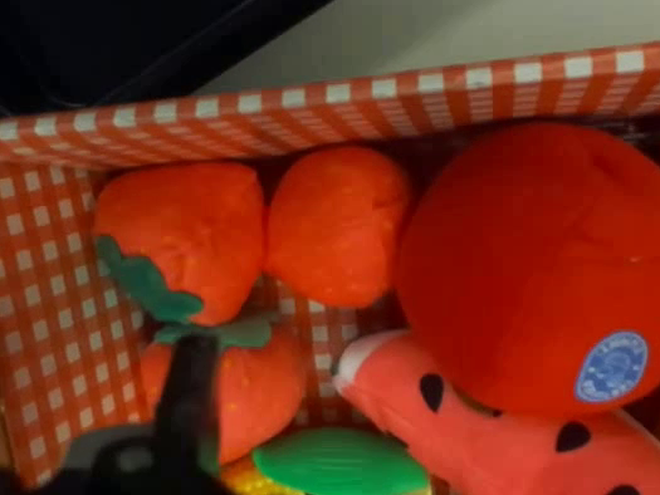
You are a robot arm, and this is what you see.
**What distance separates the big red-orange plush toy at column 543, row 263 from the camera? Use millimeters.**
225

**camera distance: point column 258, row 439 less than point column 513, row 163? (yes/no)**
no

**I'd like to know the distance between point column 513, row 163 and point column 508, row 483. Use millimeters.**
88

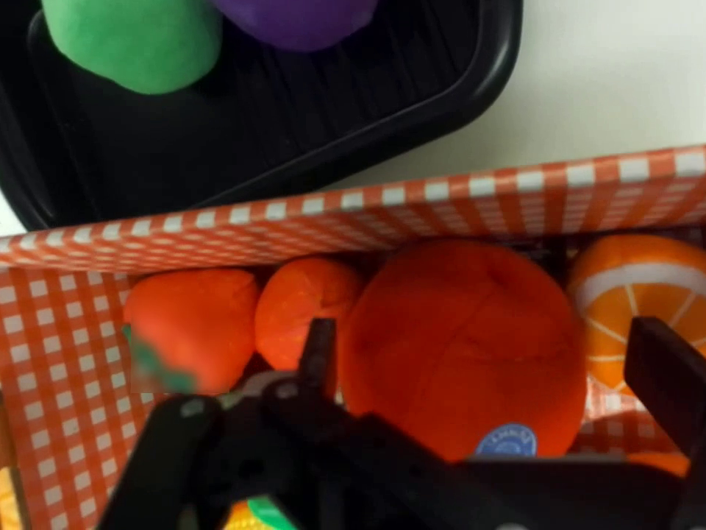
**What distance separates the big orange plush toy at column 470, row 353 from the camera? Use millimeters.**
154

**camera distance: the strawberry toy at column 197, row 316 less than the box at column 417, row 199? (yes/no)**
no

**I'd like to know the distance between the box at column 417, row 199 and point column 669, row 173. Use millimeters.**
50

